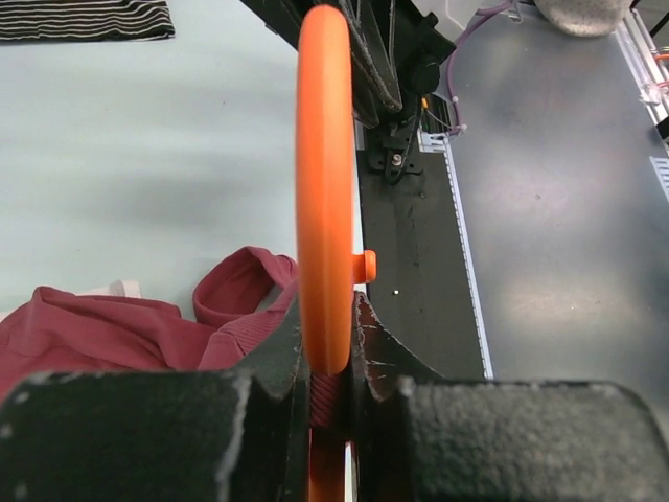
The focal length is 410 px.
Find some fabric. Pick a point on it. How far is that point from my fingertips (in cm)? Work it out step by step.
Where the fingertips would meet: at (332, 303), depth ≈ 14.9 cm
Fabric: at (579, 18), depth ≈ 69.1 cm
Forward = object depth − fingertip depth = 69.1 − 14.9 = 54.2 cm
Right of the fingertips ≈ 41.5 cm
Down from the fingertips ≈ -42.1 cm
Straight-line distance = √(forward² + right² + down²) = √(54.2² + 41.5² + (-42.1)²) = 80.2 cm
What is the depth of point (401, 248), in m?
0.467
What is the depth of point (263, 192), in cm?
46.2
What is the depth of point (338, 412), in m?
0.085
